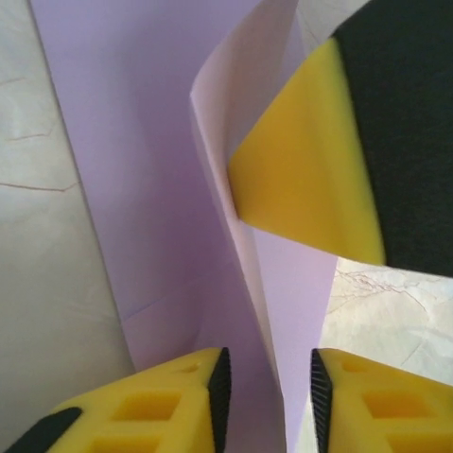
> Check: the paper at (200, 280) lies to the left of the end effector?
yes
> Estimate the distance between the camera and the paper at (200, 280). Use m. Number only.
0.10
